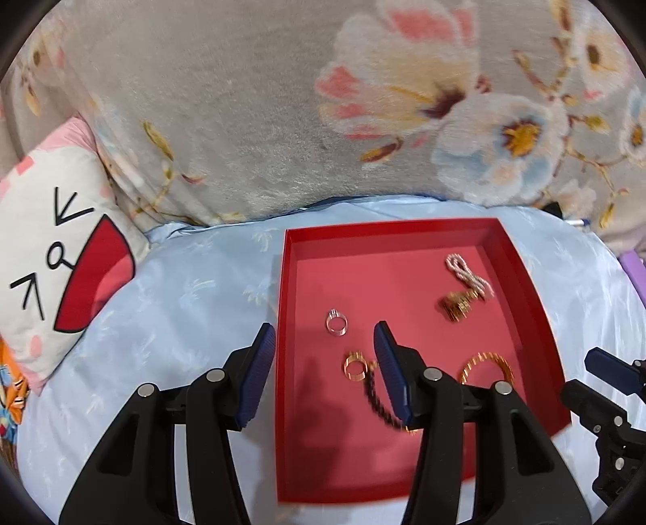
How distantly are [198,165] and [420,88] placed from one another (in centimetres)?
29.1

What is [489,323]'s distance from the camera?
0.210 m

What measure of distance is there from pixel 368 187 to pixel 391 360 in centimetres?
28.2

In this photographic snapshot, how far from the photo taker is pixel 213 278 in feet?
0.930

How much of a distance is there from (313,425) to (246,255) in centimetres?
21.5

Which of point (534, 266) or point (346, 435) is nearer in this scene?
point (346, 435)

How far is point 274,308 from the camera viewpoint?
0.839 feet

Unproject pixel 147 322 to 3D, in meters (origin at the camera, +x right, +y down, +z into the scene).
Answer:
(-0.220, 0.076, 0.248)

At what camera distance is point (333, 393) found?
0.191 m

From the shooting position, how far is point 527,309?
185 millimetres

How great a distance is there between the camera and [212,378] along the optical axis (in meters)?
0.072

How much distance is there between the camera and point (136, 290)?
0.271 meters

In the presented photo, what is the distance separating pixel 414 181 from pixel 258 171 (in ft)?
0.700

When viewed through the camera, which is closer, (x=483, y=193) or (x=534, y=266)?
(x=534, y=266)

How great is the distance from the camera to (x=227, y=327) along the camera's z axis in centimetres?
24.3

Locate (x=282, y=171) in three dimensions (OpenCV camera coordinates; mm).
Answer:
(-54, -120, 310)

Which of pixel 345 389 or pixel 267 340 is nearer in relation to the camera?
pixel 267 340
